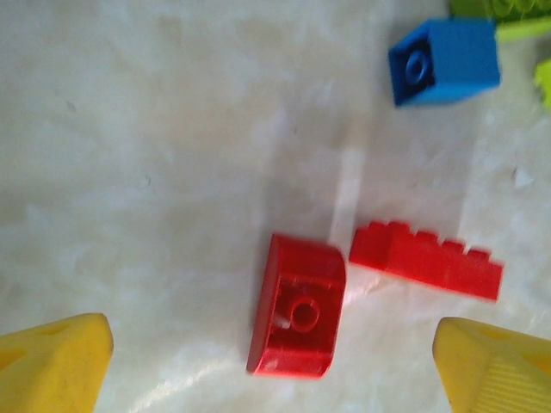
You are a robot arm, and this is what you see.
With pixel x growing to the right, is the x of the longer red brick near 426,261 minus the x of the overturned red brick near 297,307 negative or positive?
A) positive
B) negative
A)

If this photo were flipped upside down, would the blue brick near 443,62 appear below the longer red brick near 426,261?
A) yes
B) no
A)

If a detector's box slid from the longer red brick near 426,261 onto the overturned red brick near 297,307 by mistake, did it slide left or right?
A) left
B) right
A)

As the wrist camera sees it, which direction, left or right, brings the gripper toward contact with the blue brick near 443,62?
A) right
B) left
A)

